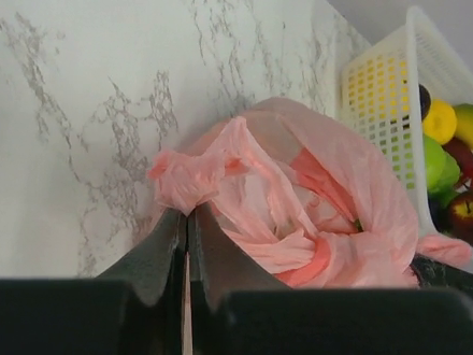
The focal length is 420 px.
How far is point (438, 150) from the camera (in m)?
0.502
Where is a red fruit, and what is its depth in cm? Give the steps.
Position in the image: (457, 147)
Endpoints: (455, 138), (467, 179)
Size in the image = sqrt((467 - 455)^2 + (179 - 138)^2) = 43 px
Actual size ≈ 6.3 cm
Distance = focal length * actual size / size in the image = 420 * 6.3 / 43 = 61.5 cm
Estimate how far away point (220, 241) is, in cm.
10.4
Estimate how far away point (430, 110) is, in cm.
59.0
